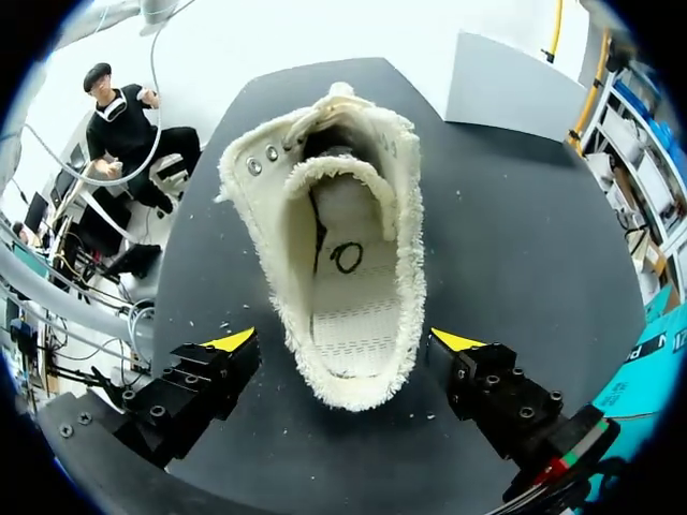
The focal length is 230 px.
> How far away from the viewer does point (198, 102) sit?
About 105.3 centimetres.
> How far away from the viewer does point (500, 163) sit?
About 20.9 centimetres.
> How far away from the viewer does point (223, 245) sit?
About 19.0 centimetres.
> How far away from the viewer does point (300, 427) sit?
About 11.9 centimetres.
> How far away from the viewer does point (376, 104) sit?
About 28.0 centimetres.
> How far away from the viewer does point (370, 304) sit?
About 14.4 centimetres.
